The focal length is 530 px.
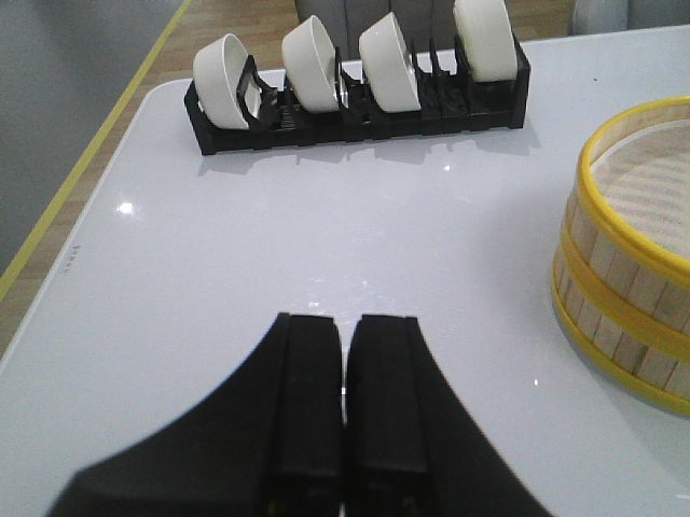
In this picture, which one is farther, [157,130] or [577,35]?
[577,35]

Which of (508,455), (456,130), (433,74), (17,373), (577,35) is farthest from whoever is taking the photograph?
(577,35)

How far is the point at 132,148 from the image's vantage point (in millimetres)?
708

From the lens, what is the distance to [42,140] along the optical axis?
201.4 cm

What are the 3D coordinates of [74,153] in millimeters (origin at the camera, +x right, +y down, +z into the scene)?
(-1112, -334, 2186)

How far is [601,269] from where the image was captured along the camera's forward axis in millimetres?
362

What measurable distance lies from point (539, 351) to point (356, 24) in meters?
1.22

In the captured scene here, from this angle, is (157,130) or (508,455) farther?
(157,130)

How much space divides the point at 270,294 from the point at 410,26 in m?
1.12

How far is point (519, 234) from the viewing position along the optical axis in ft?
1.69

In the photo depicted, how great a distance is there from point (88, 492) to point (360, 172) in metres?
0.56

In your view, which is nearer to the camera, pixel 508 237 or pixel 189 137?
pixel 508 237

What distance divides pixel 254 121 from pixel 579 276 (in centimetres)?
42.7

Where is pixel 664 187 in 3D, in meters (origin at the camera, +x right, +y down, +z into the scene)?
(0.225, -0.033, 0.376)

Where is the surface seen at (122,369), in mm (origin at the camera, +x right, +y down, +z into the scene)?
(-189, 115, 451)

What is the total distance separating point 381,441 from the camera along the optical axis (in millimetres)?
78

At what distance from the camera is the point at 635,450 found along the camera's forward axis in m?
0.36

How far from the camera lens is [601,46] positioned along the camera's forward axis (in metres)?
0.77

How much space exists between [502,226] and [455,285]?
3.63 inches

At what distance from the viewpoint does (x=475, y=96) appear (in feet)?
2.14

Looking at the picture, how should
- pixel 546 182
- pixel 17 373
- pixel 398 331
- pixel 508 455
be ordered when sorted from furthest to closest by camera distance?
1. pixel 546 182
2. pixel 17 373
3. pixel 508 455
4. pixel 398 331

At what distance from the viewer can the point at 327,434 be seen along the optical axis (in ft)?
0.26

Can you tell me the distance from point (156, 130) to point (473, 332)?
0.52 m
